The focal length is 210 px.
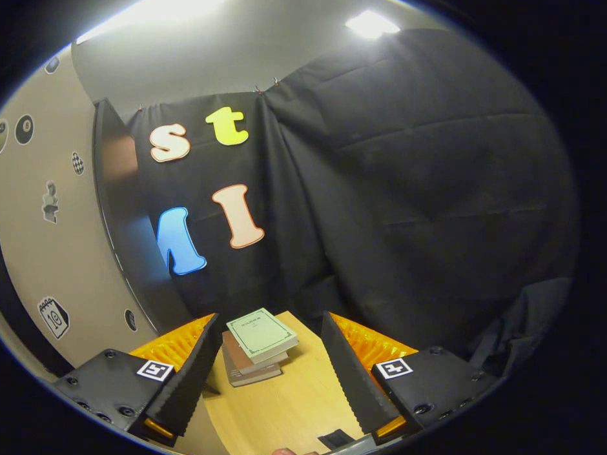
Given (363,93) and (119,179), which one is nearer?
(119,179)

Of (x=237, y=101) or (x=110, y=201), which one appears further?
(x=237, y=101)

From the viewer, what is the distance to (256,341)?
510 millimetres

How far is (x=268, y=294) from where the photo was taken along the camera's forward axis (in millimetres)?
919

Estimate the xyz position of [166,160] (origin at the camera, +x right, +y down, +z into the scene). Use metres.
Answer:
(-0.601, -0.354, 0.731)

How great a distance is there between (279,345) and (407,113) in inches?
36.51

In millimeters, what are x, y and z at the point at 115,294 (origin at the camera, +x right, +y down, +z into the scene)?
(-293, 123, 208)

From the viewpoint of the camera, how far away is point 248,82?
3.264 feet

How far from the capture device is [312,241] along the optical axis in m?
0.947

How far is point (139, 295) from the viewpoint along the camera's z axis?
267mm

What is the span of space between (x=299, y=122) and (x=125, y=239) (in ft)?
2.941

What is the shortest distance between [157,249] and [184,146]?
60.0 cm

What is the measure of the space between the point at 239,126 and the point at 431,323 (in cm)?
137.1

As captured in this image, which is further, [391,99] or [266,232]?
[266,232]

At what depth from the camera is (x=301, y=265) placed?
0.959 meters

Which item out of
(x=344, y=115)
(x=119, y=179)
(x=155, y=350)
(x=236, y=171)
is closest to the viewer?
(x=155, y=350)

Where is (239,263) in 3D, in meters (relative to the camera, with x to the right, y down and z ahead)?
(-0.280, 0.182, 0.859)

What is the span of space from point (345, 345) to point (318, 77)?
1.078m

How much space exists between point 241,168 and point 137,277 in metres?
0.767

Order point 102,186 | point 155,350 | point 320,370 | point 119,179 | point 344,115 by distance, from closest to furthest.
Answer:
point 155,350, point 102,186, point 119,179, point 320,370, point 344,115

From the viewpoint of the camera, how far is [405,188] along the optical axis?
0.639 meters

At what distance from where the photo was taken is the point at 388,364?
6.8cm

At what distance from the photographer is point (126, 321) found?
202 mm
